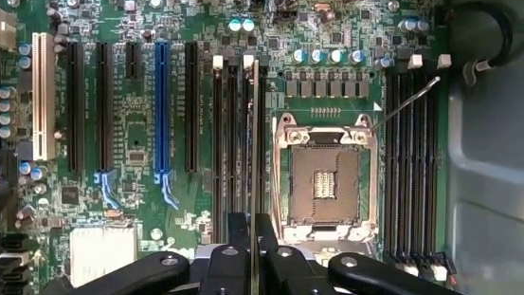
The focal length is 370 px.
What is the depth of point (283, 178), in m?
0.27
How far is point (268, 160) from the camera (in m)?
0.27
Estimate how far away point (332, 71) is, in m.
0.27
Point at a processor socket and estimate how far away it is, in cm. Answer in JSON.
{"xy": [324, 183], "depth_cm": 27.0}
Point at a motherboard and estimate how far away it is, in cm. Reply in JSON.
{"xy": [135, 11], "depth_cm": 26.5}
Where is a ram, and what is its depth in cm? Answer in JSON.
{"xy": [253, 152], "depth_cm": 25.6}
